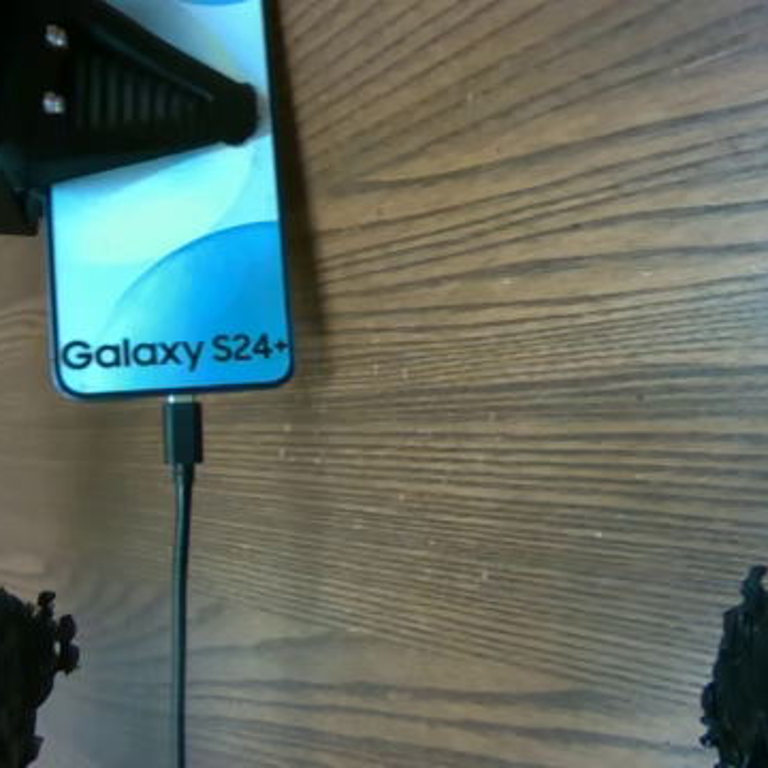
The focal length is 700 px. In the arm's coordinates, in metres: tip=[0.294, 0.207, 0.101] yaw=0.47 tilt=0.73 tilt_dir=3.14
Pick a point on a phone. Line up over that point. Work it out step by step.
Phone: at (171, 321)
Going straight down, the gripper lands at: (659, 476)
Error right in the image ≈ -0.139 m
Error up in the image ≈ 0.038 m
Image right, in the arm's axes = (cos(yaw), sin(yaw)) = (cos(0.47), sin(0.47)) = (0.892, 0.453)
Image up, in the arm's axes = (-sin(yaw), cos(yaw)) = (-0.453, 0.892)
Move = error right × image right + error up × image up = -0.139 × (0.892, 0.453) + 0.038 × (-0.453, 0.892) = (-0.141, -0.029) m
New position = tip + move = (0.294, 0.207) + (-0.141, -0.029) = (0.153, 0.178) m
Distance to move = √((-0.141)² + (-0.029)²) = 0.144 m
Lined up already (within 0.02 m)? 0.144 ≥ 0.02, so no
